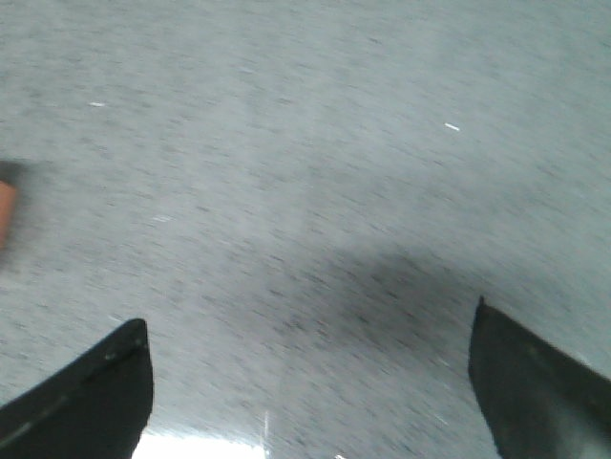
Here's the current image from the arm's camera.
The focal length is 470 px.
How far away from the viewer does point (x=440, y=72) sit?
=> Around 33.9 cm.
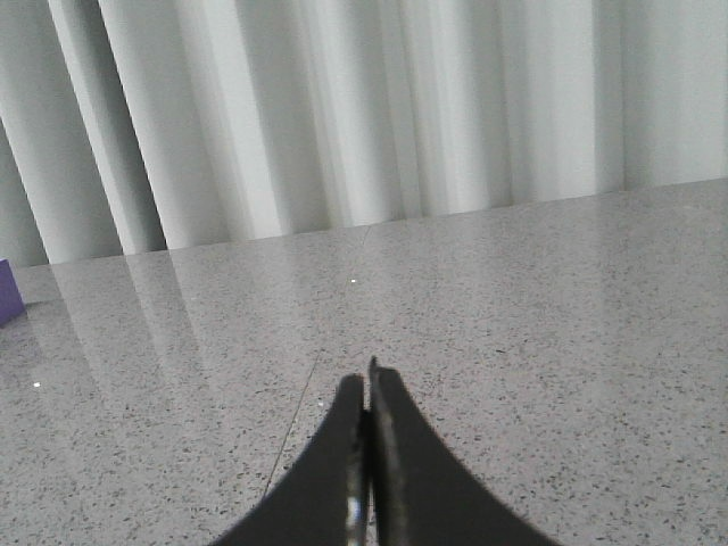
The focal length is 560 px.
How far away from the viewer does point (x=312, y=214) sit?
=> Around 74.4 cm.
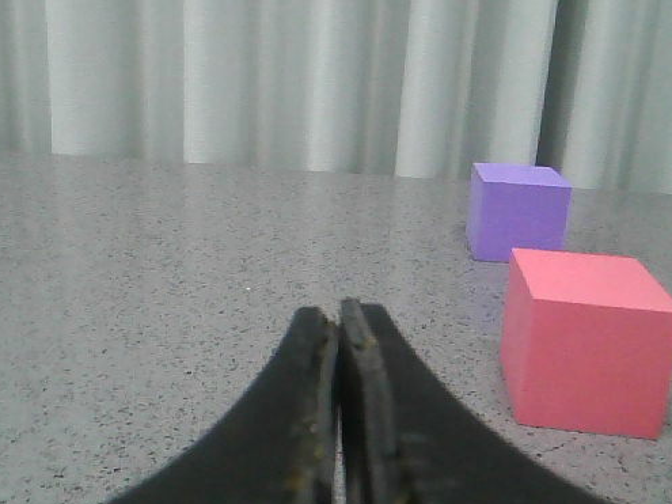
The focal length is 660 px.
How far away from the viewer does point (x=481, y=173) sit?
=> Around 48.9 cm.
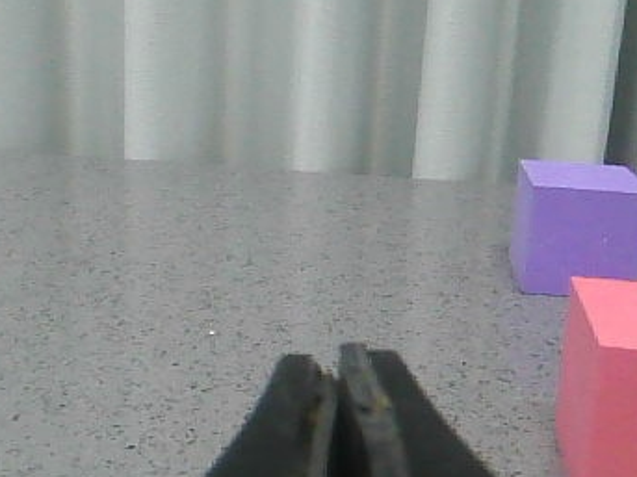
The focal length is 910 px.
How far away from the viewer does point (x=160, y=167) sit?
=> Around 70.5 cm.
